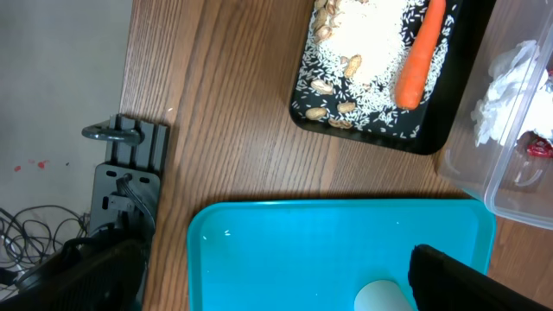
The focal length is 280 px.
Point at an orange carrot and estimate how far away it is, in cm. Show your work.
Position in the image: (409, 87)
Opposite edges: (411, 51), (432, 56)
Span in the image = sqrt((432 - 411)**2 + (56 - 51)**2) = 22 px
Physical span ~ 2.4 cm
Distance from the camera = focal length * physical span / span in the image = 280 * 2.4 / 22 = 30.5 cm
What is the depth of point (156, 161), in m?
0.313
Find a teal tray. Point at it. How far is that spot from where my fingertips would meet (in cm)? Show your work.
Where the fingertips would meet: pixel (274, 255), depth ~ 9.5 cm
Teal tray: pixel (287, 255), depth ~ 37.6 cm
Forward = object depth - fingertip depth = 37.6 - 9.5 = 28.1 cm
Right of the fingertips ~ 1.4 cm
Down from the fingertips ~ 9.9 cm
Straight-line distance = sqrt(forward**2 + right**2 + down**2) = sqrt(28.1**2 + 1.4**2 + 9.9**2) = 29.8 cm
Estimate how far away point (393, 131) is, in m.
0.351
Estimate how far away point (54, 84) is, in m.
1.035
